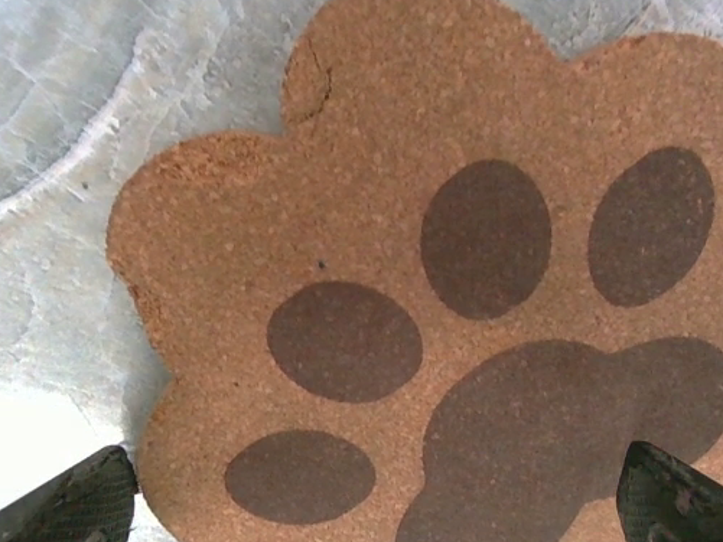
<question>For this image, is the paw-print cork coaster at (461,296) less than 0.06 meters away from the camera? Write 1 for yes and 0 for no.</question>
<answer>0</answer>
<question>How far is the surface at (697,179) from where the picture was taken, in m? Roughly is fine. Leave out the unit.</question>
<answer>0.09</answer>
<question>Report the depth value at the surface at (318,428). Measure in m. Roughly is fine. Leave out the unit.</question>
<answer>0.09</answer>
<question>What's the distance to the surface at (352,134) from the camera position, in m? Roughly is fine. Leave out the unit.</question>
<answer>0.08</answer>
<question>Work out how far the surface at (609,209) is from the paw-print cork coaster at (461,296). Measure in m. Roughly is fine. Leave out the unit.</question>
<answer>0.03</answer>
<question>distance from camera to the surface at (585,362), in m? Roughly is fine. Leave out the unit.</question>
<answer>0.09</answer>
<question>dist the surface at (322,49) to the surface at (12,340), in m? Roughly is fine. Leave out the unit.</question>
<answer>0.07</answer>
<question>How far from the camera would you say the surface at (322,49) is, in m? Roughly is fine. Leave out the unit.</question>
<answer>0.08</answer>
